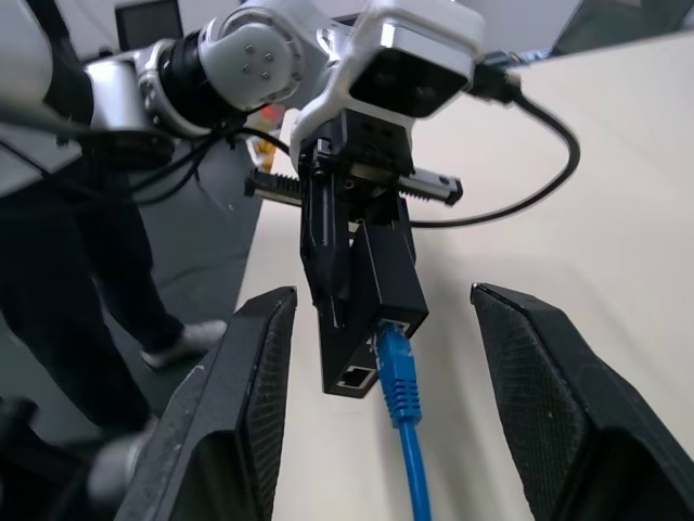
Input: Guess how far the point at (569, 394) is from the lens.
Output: 6.2 centimetres
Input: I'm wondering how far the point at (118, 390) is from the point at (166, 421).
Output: 94.5 centimetres
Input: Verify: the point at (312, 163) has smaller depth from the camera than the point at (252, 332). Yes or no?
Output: no
